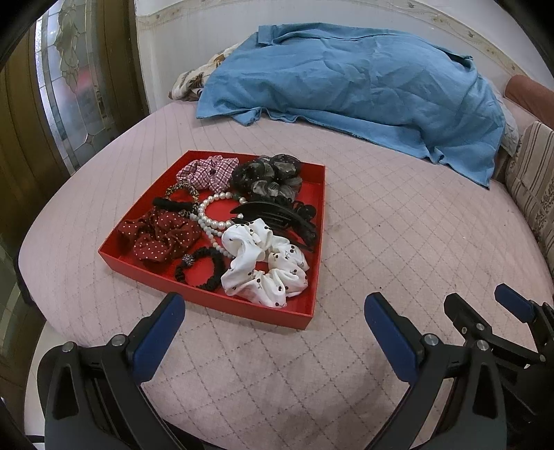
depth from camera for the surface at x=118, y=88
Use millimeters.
It's roughly 660 millimeters from the lens.
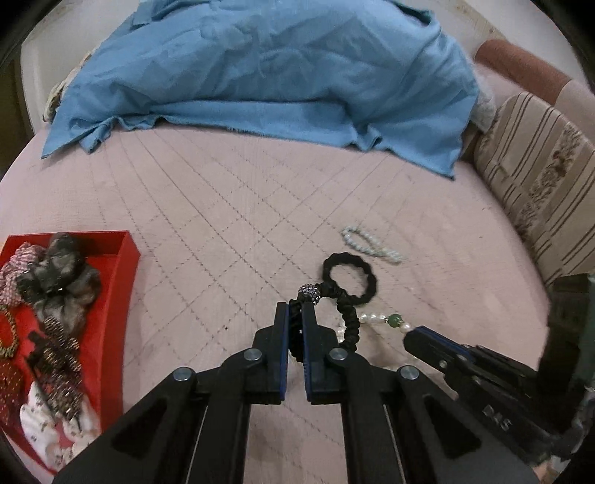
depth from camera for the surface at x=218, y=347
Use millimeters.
It's roughly 157 millimeters from the lens.
